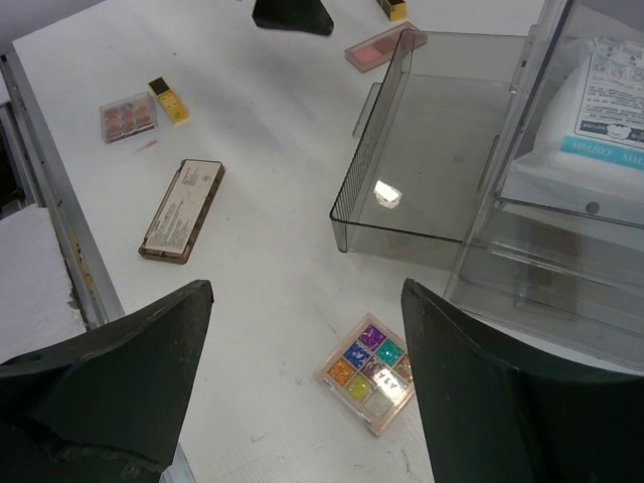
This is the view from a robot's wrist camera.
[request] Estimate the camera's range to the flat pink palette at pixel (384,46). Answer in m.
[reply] 0.53 m from the camera.
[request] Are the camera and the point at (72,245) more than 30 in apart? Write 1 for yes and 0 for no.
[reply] 0
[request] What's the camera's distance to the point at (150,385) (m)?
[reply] Maybe 0.10 m.
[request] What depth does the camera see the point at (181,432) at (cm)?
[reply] 32 cm.
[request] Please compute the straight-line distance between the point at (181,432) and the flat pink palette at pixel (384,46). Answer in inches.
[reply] Somewhere around 20 in.
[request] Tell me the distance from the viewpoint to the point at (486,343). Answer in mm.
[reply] 87 mm or so.
